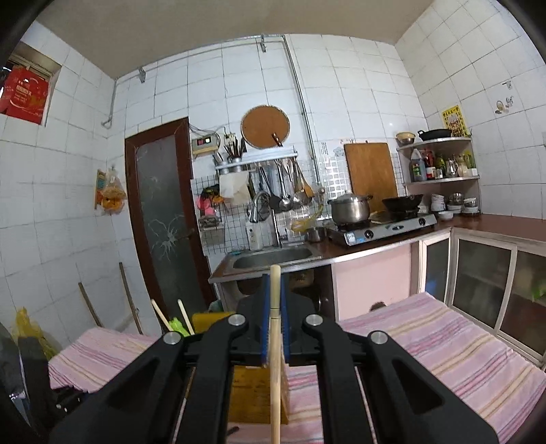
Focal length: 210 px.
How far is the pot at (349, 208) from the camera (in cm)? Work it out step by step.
True size ≈ 18.5 cm
Edges: (349, 192), (352, 223)
Size in the image = sqrt((352 - 349)^2 + (223 - 192)^2) = 31 px
Distance = focal length * true size / size in the image = 210 * 18.5 / 31 = 125.3 cm
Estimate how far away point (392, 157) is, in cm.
156.6
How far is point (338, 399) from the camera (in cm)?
4.0
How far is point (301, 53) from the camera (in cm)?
144.9
